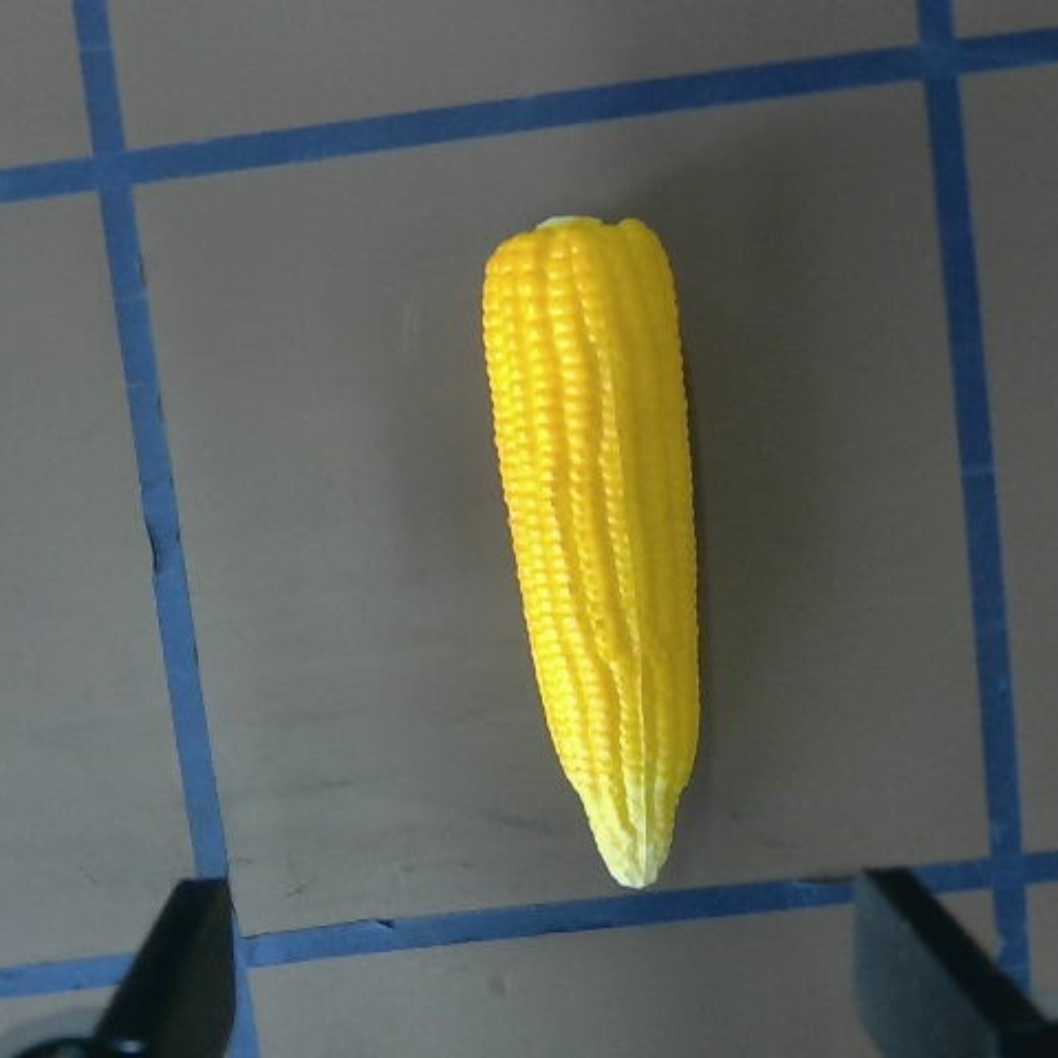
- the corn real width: 48 mm
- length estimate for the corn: 183 mm
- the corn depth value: 258 mm
